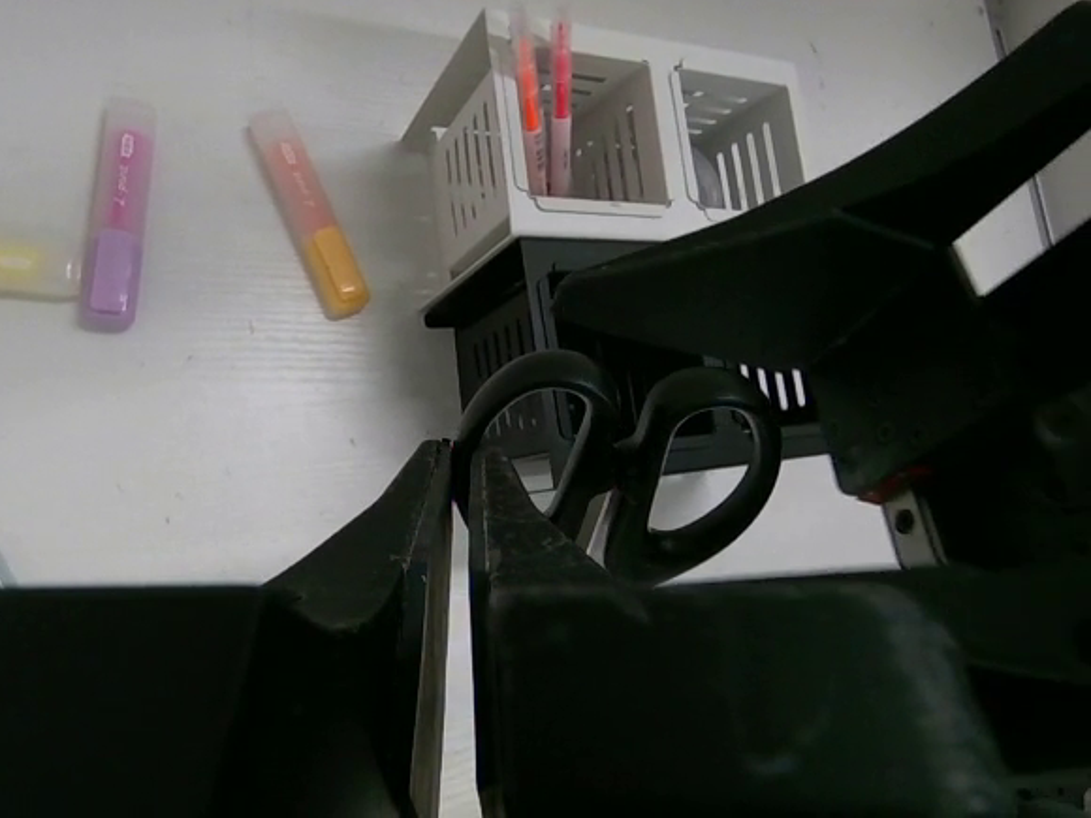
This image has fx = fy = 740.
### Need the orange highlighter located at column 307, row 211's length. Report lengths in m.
It's about 0.123 m long.

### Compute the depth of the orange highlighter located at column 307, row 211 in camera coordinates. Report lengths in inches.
Somewhere near 15.5 in.

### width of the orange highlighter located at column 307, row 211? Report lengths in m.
Roughly 0.025 m.

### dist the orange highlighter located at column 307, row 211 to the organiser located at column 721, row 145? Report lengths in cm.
Somewhere around 24.2 cm.

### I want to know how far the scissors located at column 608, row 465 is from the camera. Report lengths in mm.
Maybe 144 mm.

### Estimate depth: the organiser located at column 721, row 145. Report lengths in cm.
43.3 cm from the camera.

